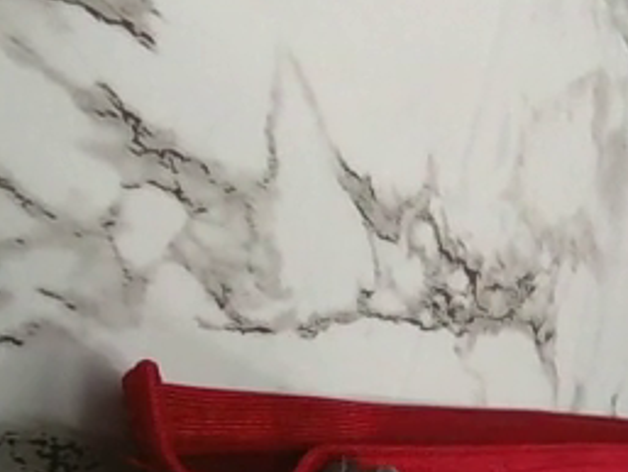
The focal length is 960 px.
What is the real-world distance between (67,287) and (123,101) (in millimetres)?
21

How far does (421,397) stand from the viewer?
6.74 inches

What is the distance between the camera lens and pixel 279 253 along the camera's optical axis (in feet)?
0.434

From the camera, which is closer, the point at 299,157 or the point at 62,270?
the point at 62,270

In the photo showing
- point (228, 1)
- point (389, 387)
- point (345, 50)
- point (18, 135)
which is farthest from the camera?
point (389, 387)

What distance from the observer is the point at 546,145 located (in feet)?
0.667

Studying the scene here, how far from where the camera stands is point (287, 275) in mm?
134

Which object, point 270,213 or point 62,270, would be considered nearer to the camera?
point 62,270

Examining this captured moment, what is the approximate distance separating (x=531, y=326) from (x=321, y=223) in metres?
0.088

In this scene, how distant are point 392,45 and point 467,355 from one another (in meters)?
0.065

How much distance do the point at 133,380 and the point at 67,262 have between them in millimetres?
16

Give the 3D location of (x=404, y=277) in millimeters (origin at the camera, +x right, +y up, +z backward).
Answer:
(15, -7, -161)

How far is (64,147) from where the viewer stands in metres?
0.101

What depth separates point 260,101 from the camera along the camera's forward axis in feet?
0.412

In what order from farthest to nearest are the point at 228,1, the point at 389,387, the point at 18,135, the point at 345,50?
the point at 389,387
the point at 345,50
the point at 228,1
the point at 18,135

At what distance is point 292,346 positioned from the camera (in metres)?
0.137

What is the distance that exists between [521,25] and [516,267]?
4.8 centimetres

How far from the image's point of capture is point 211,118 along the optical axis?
0.389ft

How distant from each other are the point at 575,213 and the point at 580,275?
18mm

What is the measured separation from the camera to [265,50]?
12.5 cm

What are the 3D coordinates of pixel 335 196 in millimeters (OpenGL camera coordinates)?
(3, 5, -142)

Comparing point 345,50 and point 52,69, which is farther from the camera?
point 345,50

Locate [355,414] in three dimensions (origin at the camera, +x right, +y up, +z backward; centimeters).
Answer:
(0.7, -2.9, -15.1)
